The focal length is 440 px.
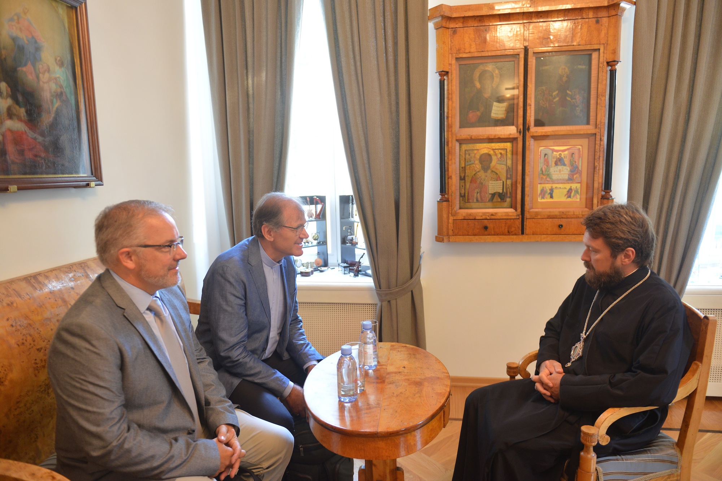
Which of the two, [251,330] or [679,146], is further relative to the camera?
[679,146]

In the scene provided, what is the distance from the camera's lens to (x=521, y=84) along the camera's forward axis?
278cm

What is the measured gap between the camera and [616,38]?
2.63 m

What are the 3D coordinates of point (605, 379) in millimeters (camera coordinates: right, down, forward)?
(920, 522, 1667)

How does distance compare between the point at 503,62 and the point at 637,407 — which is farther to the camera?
the point at 503,62

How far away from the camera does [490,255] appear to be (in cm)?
312

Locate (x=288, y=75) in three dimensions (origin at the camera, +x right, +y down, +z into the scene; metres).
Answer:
(-0.49, -1.12, 3.01)

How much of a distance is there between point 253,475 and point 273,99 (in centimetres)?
230

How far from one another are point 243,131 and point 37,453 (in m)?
2.14

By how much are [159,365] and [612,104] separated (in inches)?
110

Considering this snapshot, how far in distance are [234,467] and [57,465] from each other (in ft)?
1.90

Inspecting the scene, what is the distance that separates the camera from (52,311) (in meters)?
1.75

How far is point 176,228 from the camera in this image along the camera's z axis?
1.57 metres

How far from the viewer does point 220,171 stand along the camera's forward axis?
125 inches

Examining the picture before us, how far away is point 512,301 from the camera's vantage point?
3.14 m

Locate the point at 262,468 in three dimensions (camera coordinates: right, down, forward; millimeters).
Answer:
(-391, 909, 1762)

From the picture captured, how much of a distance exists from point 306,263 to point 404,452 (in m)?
2.09

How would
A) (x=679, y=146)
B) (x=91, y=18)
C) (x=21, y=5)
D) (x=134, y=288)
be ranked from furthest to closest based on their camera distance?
(x=679, y=146)
(x=91, y=18)
(x=21, y=5)
(x=134, y=288)

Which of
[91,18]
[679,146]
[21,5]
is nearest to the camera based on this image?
[21,5]

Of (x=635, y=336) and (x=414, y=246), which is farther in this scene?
(x=414, y=246)

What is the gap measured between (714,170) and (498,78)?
4.63 feet

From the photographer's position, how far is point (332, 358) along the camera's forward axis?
2.11m

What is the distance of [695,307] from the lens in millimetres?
2896
